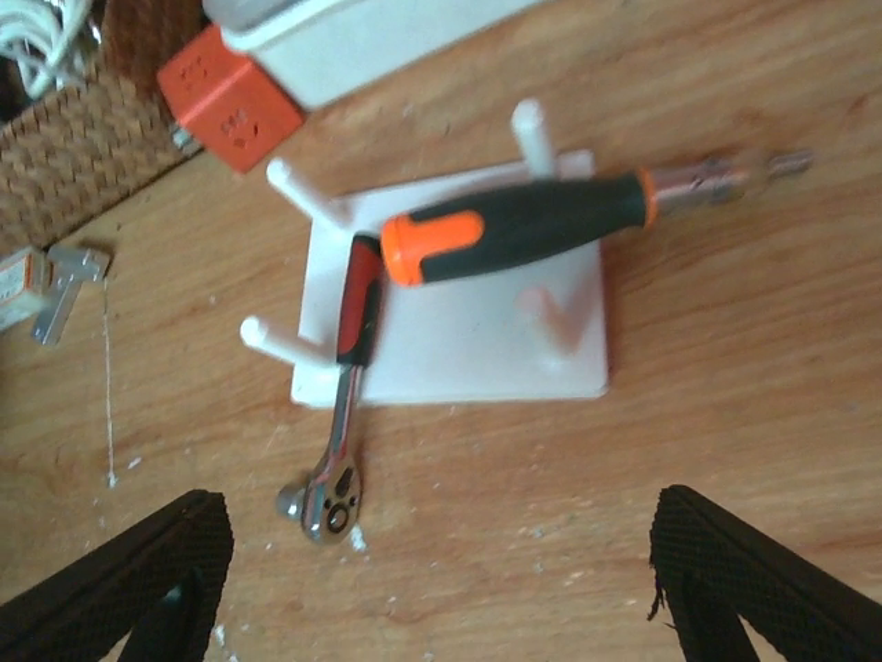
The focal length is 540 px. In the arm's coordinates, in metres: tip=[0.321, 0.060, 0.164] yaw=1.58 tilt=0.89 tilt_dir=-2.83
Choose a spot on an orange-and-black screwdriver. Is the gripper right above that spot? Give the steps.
Orange-and-black screwdriver: at (531, 232)
Going straight down, the gripper lands at: (567, 524)
Error right in the image: about 0.001 m
Error up in the image: about 0.115 m
Image right, in the arm's axes = (cos(yaw), sin(yaw)) = (cos(1.58), sin(1.58)) = (-0.009, 1.000)
Image up, in the arm's axes = (-sin(yaw), cos(yaw)) = (-1.000, -0.009)
Move = error right * image right + error up * image up = 0.001 * (-0.009, 1.000) + 0.115 * (-1.000, -0.009) = (-0.115, 0.000) m
Goal = tip + move = (0.321, 0.060) + (-0.115, 0.000) = (0.206, 0.060) m
Distance to move = sqrt((-0.115)^2 + 0.000^2) = 0.115 m
Lined up (within 0.02 m)? 0.115 >= 0.02, so no
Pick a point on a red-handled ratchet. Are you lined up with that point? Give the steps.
Red-handled ratchet: at (338, 414)
Going straight down, the gripper lands at: (567, 524)
Error right in the image: about -0.102 m
Error up in the image: about 0.050 m
Image right, in the arm's axes = (cos(yaw), sin(yaw)) = (cos(1.58), sin(1.58)) = (-0.009, 1.000)
Image up, in the arm's axes = (-sin(yaw), cos(yaw)) = (-1.000, -0.009)
Move = error right * image right + error up * image up = -0.102 * (-0.009, 1.000) + 0.050 * (-1.000, -0.009) = (-0.049, -0.102) m
Goal = tip + move = (0.321, 0.060) + (-0.049, -0.102) = (0.272, -0.042) m
Distance to move = sqrt((-0.049)^2 + (-0.102)^2) = 0.113 m
Lined up (within 0.02 m)? 0.113 >= 0.02, so no
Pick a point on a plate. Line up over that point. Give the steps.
Plate: at (469, 331)
Going straight down, the gripper lands at: (567, 524)
Error right in the image: about -0.037 m
Error up in the image: about 0.087 m
Image right, in the arm's axes = (cos(yaw), sin(yaw)) = (cos(1.58), sin(1.58)) = (-0.009, 1.000)
Image up, in the arm's axes = (-sin(yaw), cos(yaw)) = (-1.000, -0.009)
Move = error right * image right + error up * image up = -0.037 * (-0.009, 1.000) + 0.087 * (-1.000, -0.009) = (-0.087, -0.038) m
Goal = tip + move = (0.321, 0.060) + (-0.087, -0.038) = (0.234, 0.022) m
Distance to move = sqrt((-0.087)^2 + (-0.038)^2) = 0.095 m
Lined up before the move (within 0.02 m)? 0.095 >= 0.02, so no
